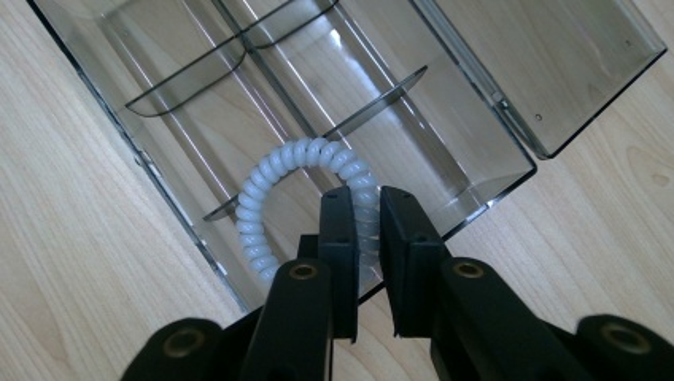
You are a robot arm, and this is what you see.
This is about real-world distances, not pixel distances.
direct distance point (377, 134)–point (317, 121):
0.03 m
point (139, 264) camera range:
0.17 m
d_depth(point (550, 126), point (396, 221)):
0.10 m
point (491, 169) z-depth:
0.18 m
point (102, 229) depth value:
0.17 m
